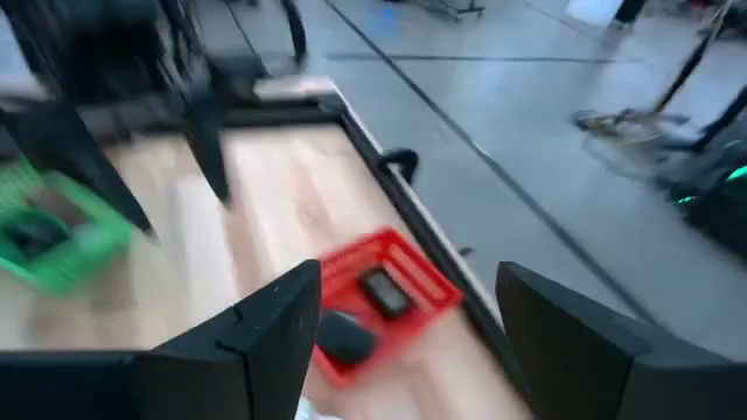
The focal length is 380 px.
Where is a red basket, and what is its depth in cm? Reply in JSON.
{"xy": [382, 250], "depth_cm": 42.8}
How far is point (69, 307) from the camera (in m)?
0.348
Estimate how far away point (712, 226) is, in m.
2.205
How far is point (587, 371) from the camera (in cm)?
6.8
